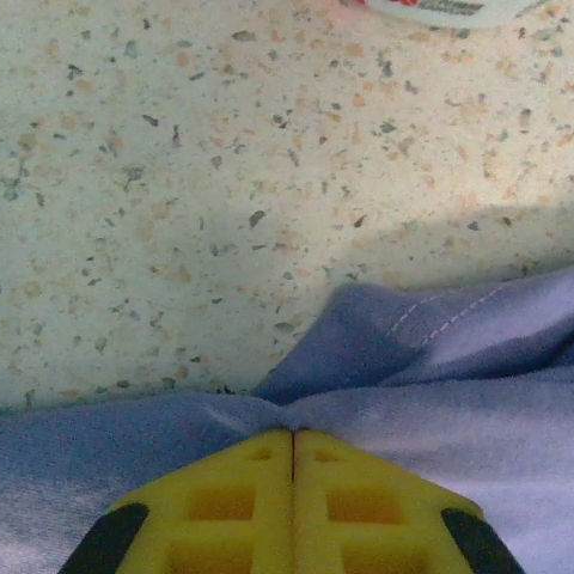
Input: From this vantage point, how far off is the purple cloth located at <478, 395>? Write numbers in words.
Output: four inches
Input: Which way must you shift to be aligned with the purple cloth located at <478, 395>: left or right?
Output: right
